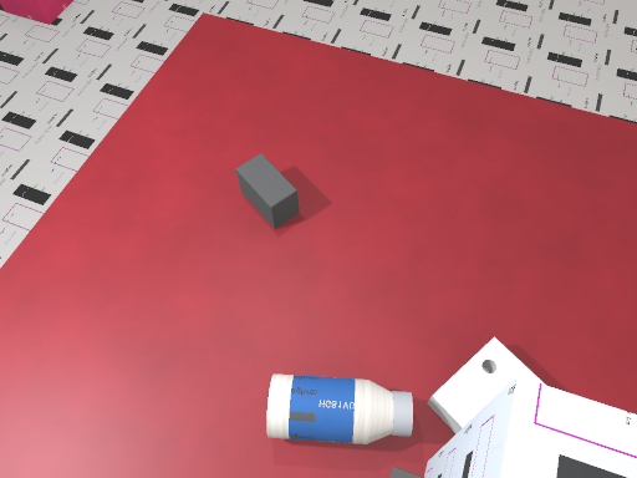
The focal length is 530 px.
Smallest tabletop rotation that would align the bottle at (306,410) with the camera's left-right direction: 4 deg
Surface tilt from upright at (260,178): 90 deg
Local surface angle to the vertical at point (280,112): 90 deg
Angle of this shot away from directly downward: 31 deg
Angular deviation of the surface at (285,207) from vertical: 1 deg
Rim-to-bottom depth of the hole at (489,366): 0.019 m
